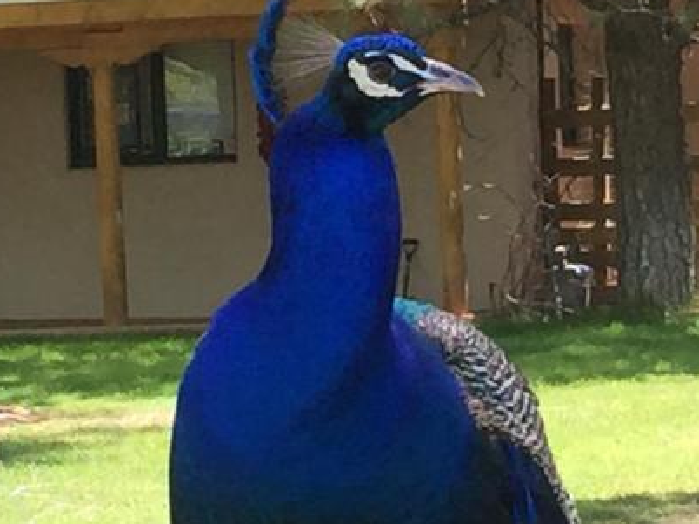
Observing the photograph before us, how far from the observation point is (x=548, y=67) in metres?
16.9

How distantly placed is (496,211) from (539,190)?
467 millimetres

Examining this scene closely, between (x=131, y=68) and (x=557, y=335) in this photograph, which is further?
(x=131, y=68)

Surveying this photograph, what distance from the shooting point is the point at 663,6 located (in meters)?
13.1

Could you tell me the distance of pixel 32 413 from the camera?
10.6 meters

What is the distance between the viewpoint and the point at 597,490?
7522 millimetres

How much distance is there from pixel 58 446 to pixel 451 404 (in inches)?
243

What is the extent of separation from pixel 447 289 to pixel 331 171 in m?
10.9

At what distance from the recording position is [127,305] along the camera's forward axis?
53.8 ft

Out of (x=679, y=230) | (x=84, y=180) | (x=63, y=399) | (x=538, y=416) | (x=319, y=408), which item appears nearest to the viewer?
(x=319, y=408)

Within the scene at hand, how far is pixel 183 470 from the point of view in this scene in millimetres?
3306

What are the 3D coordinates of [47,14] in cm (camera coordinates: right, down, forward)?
(-220, -180, 1477)

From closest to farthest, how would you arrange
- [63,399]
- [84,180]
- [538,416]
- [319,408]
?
[319,408]
[538,416]
[63,399]
[84,180]

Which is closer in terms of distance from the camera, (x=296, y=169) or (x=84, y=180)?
(x=296, y=169)

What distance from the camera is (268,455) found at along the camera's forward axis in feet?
10.3

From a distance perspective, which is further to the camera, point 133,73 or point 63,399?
point 133,73

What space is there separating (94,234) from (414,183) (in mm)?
2775

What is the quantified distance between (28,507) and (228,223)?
29.0ft

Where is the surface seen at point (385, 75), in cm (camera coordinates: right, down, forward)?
(6, -30, 326)

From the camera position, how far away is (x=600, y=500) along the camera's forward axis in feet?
23.9

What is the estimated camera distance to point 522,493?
344 centimetres

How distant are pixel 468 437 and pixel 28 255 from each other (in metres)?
14.0

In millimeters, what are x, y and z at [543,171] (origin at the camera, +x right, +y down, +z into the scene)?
(1514, -706, 15823)
